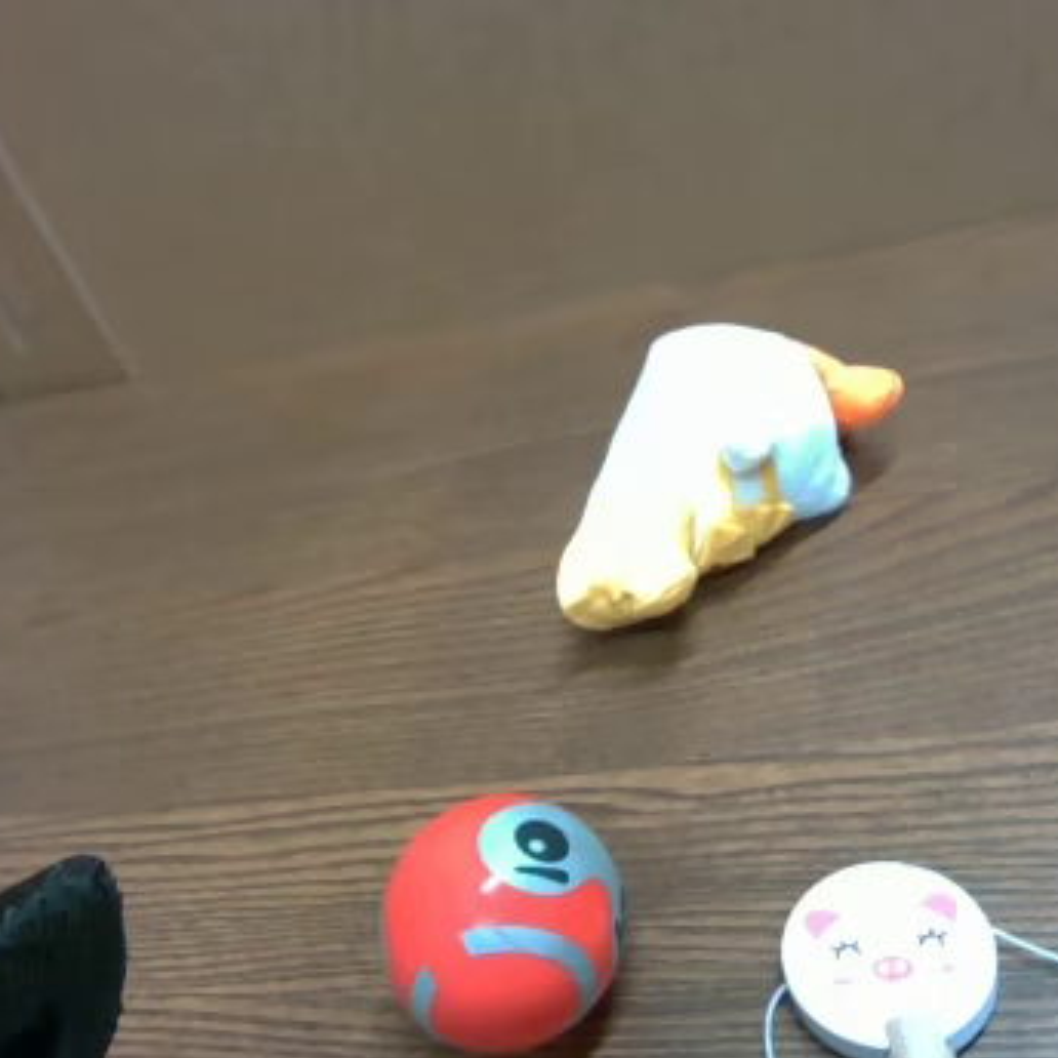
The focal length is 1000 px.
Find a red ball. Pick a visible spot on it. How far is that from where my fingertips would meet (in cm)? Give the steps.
Where the fingertips would meet: pixel (606, 911), depth: about 9.5 cm
Red ball: pixel (505, 902), depth: about 22.0 cm
Forward = object depth - fingertip depth = 22.0 - 9.5 = 12.5 cm
Right of the fingertips: about -2.3 cm
Down from the fingertips: about 4.2 cm
Straight-line distance = sqrt(forward^2 + right^2 + down^2) = sqrt(12.5^2 + (-2.3)^2 + 4.2^2) = 13.4 cm
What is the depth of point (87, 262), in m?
0.62
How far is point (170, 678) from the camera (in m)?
0.40
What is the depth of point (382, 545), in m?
0.44
